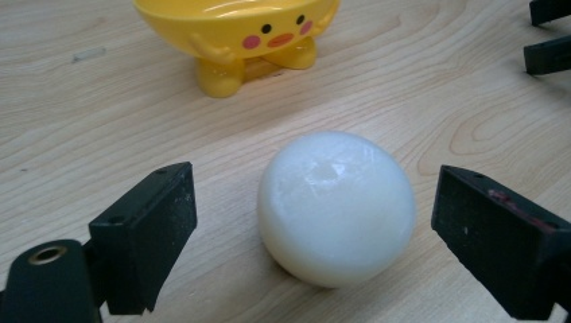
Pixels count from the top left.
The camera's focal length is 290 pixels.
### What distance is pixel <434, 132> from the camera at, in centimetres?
18.7 centimetres from the camera.

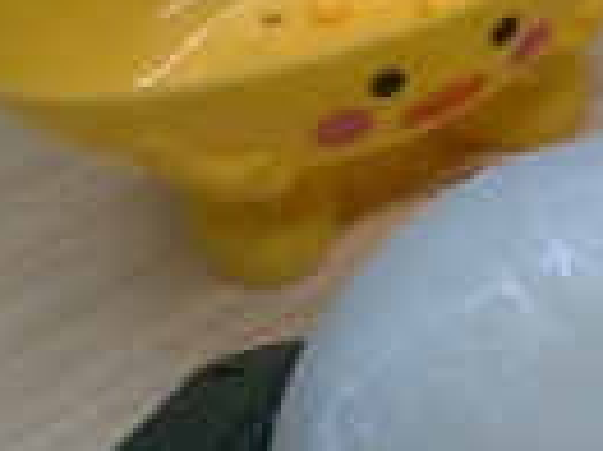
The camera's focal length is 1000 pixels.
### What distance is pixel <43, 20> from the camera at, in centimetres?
18.6 centimetres from the camera.

